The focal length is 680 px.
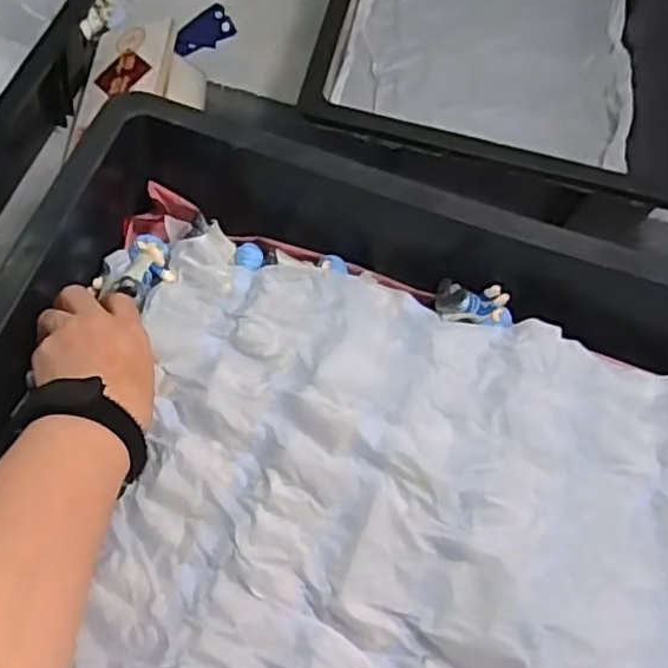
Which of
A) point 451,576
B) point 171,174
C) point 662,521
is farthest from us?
point 171,174

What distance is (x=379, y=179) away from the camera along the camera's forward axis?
0.484 meters

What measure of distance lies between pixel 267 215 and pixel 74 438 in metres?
0.300

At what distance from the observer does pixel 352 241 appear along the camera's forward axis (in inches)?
21.57

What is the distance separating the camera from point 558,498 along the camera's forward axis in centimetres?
43.7

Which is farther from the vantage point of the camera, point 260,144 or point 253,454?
point 260,144

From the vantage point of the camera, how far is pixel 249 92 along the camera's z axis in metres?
0.677

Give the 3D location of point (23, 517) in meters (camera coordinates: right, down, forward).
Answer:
(-0.117, 0.069, 0.234)

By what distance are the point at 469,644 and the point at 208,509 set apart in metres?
0.170

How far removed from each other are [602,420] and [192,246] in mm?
307

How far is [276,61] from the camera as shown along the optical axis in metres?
0.700

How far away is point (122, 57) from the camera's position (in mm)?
632

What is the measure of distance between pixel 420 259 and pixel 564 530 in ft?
0.756

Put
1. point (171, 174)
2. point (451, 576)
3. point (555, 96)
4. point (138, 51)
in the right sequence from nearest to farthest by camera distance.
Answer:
1. point (451, 576)
2. point (171, 174)
3. point (138, 51)
4. point (555, 96)

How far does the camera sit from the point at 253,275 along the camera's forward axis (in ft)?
1.657

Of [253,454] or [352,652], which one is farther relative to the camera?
[253,454]

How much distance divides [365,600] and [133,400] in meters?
0.180

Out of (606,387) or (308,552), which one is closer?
(308,552)

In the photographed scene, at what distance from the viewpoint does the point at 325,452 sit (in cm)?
43.6

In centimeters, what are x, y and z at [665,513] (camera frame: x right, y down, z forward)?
(21.1, 12.0, 46.0)

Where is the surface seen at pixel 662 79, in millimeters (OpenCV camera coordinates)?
(283, -216, 687)

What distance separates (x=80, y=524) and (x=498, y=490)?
0.865 feet

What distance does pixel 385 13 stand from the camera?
0.742 metres
